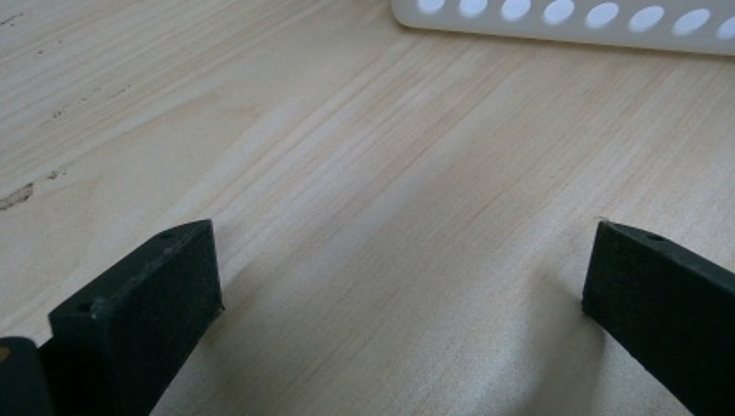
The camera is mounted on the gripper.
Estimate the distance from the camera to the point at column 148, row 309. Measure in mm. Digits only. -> 61
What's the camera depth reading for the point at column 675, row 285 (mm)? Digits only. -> 62
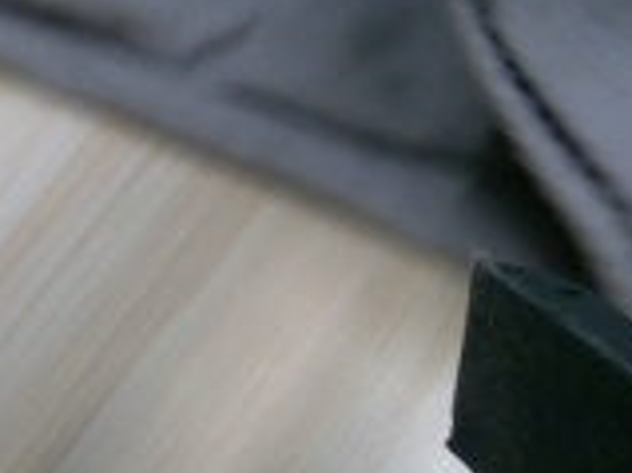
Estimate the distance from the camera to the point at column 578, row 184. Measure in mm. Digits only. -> 164
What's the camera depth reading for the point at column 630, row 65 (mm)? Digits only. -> 195
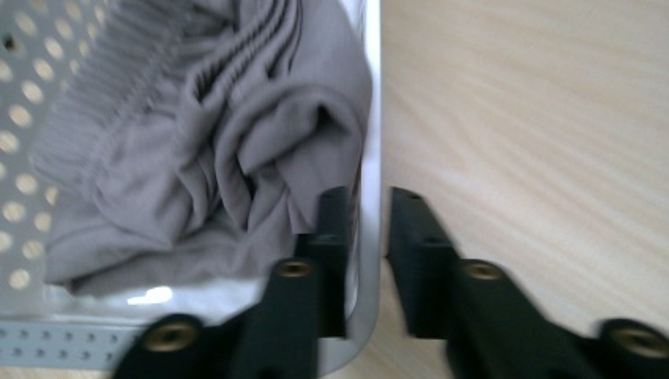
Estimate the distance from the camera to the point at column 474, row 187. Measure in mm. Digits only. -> 180
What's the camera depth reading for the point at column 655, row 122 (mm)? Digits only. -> 188
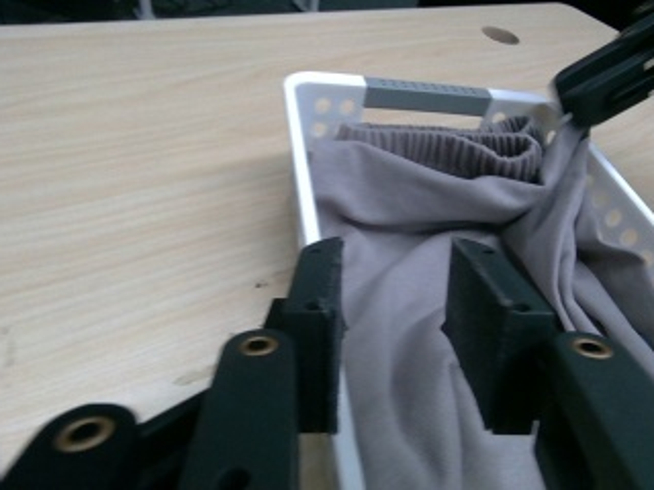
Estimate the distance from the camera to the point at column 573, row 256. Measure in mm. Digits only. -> 217
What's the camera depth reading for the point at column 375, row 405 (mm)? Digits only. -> 171
